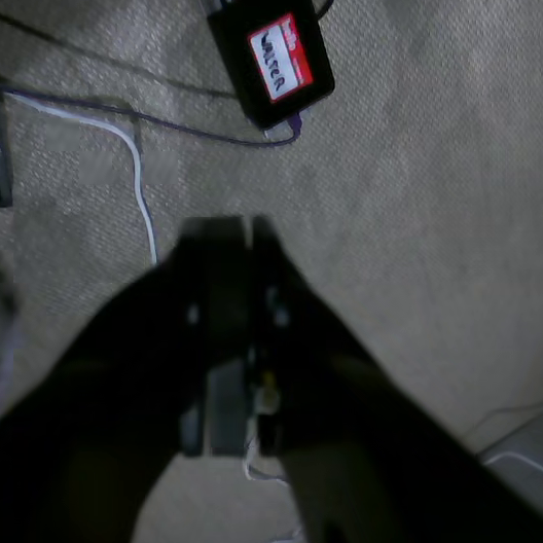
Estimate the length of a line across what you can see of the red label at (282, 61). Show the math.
Physical span ≈ 7.3 cm
Edges: (268, 24), (294, 90)
Apparent span = √((294 − 268)² + (90 − 24)²) = 71 px
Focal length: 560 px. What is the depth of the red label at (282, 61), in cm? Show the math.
Depth = focal length × physical span ÷ apparent span = 560 × 7.3 ÷ 71 = 57.6 cm
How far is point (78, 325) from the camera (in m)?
0.798
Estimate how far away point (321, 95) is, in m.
0.622
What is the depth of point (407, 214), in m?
0.892
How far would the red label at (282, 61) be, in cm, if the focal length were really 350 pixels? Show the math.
Depth = focal length × physical span ÷ apparent span = 350 × 7.3 ÷ 71 = 36.0 cm
